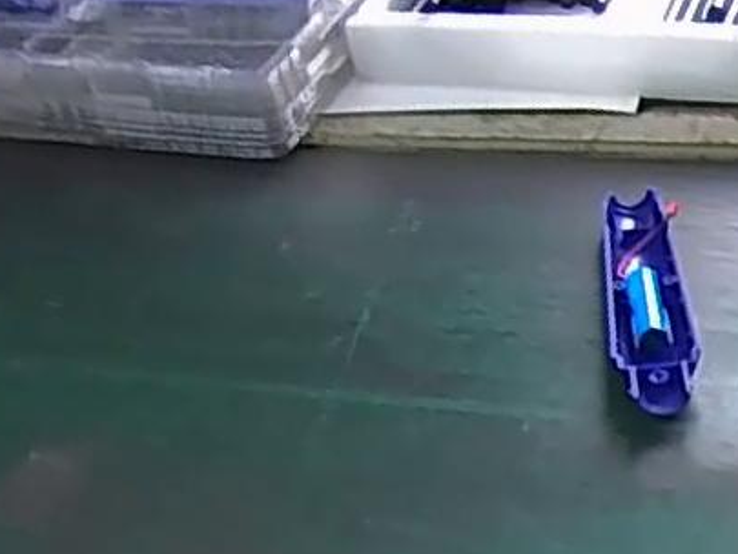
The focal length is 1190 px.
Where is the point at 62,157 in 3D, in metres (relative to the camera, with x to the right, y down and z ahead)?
(-0.215, -0.085, 0.862)

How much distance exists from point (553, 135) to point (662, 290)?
0.608 ft

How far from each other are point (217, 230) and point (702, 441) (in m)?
0.357

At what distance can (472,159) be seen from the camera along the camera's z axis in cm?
74.5

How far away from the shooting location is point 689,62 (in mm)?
723

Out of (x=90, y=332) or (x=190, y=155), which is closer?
(x=90, y=332)

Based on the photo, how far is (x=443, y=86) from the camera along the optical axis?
0.805 m

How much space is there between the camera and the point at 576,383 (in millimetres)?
561

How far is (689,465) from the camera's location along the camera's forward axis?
19.88 inches

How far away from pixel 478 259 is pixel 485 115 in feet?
0.543

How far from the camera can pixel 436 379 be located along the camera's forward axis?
585 mm

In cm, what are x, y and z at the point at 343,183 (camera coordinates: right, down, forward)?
(-1.6, -6.1, 76.8)

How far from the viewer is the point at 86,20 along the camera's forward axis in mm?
889

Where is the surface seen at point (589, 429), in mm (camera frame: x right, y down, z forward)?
(100, 69, 539)

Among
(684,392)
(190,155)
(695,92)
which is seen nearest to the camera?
(684,392)

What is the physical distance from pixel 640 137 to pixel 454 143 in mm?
120

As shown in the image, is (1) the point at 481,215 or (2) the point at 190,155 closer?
(1) the point at 481,215

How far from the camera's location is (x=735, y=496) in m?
0.486

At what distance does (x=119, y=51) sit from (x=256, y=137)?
0.552 feet

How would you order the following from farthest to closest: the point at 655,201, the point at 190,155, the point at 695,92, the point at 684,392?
the point at 190,155
the point at 695,92
the point at 655,201
the point at 684,392

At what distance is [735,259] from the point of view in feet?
2.043

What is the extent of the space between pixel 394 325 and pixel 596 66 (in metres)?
0.245
